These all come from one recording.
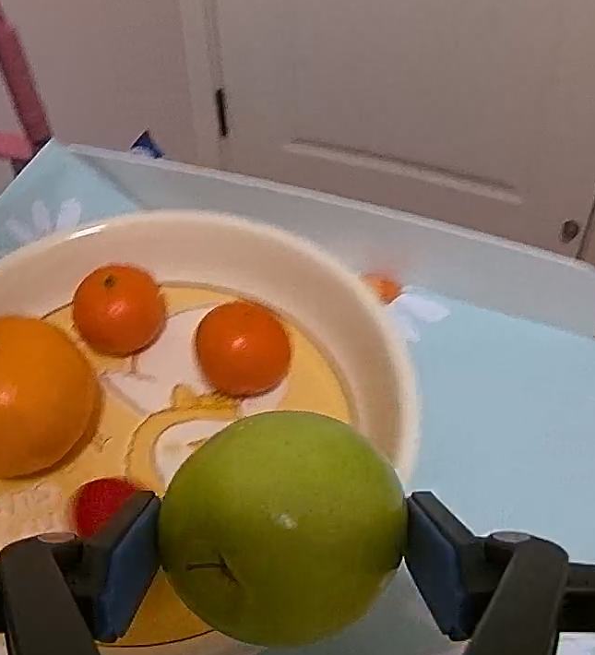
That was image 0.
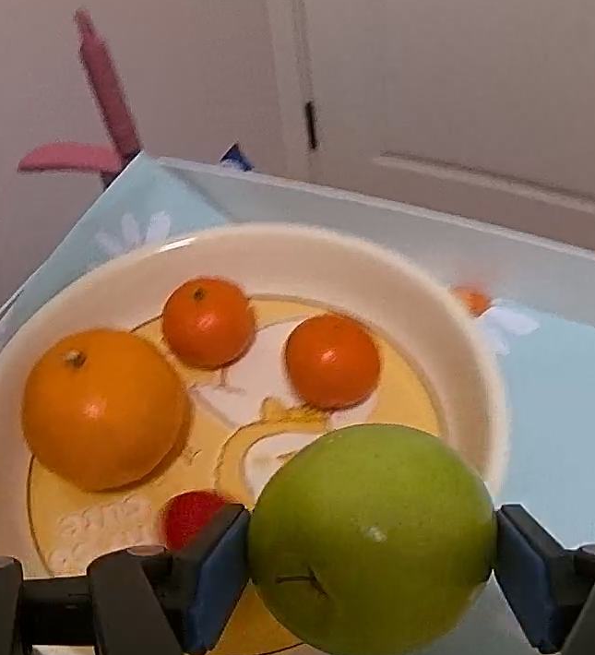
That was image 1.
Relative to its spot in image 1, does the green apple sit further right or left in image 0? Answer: left
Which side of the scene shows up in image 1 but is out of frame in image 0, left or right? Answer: left
